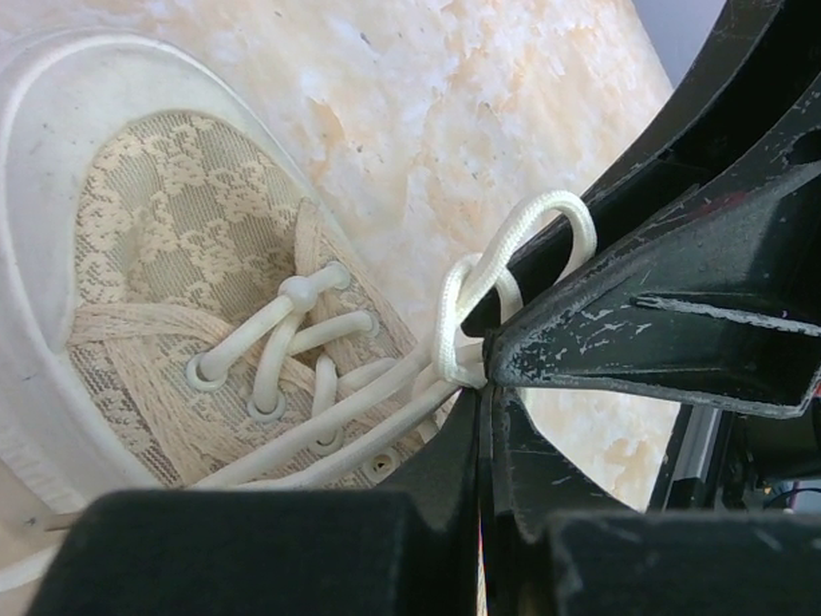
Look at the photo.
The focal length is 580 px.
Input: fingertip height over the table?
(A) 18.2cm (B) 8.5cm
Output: (B) 8.5cm
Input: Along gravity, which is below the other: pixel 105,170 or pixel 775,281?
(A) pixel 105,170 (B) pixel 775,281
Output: (A) pixel 105,170
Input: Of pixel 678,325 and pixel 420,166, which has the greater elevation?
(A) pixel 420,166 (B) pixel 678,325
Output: (B) pixel 678,325
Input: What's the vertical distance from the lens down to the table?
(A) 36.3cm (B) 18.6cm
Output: (B) 18.6cm
